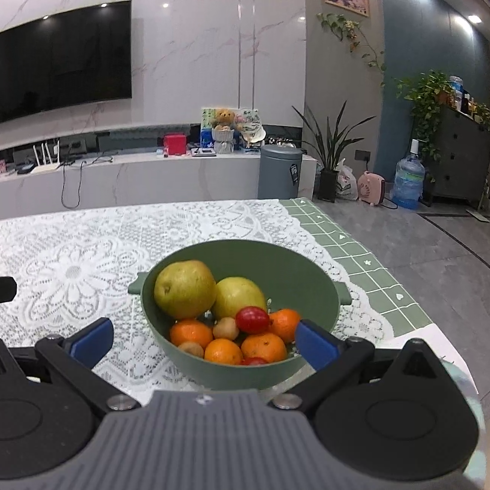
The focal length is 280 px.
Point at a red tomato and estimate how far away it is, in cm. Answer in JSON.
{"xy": [252, 319], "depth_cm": 27.0}
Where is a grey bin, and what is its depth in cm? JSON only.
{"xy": [279, 162], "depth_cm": 146.7}
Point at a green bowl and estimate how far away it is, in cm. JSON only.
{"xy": [285, 276], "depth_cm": 33.8}
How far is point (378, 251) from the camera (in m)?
1.313
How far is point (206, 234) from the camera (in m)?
0.547
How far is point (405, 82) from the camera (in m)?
1.601
